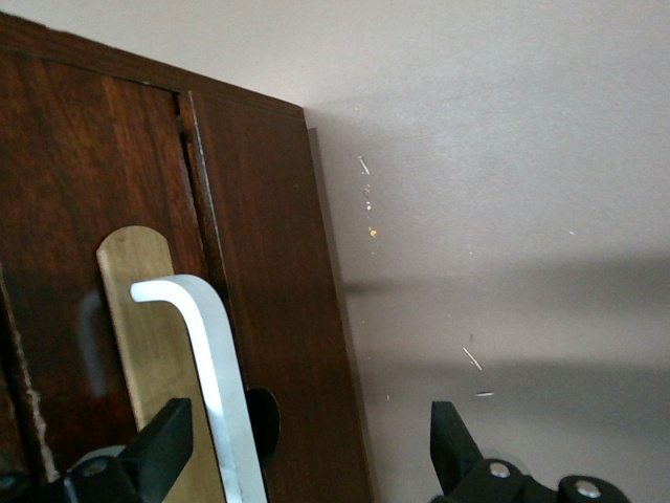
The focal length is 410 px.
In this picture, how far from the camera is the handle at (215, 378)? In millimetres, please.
138 millimetres
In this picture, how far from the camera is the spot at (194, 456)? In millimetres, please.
154 millimetres
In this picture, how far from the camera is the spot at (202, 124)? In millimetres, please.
185 millimetres
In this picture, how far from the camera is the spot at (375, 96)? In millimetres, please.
255 millimetres
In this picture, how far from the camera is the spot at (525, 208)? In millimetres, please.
228 millimetres
